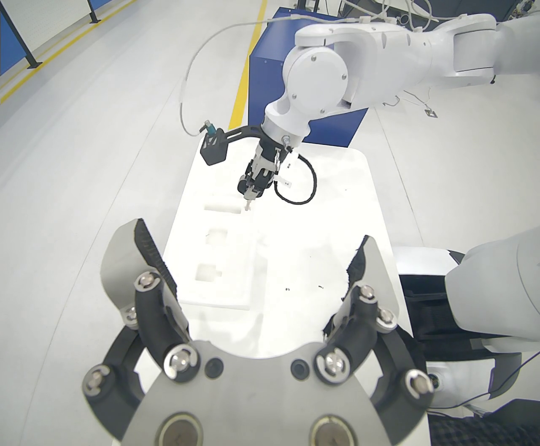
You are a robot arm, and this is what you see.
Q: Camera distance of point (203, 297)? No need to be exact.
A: 42 cm.
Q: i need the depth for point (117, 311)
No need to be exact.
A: 96 cm.
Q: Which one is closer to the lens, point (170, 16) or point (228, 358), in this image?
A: Point (228, 358).
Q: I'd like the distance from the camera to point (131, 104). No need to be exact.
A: 177 cm.
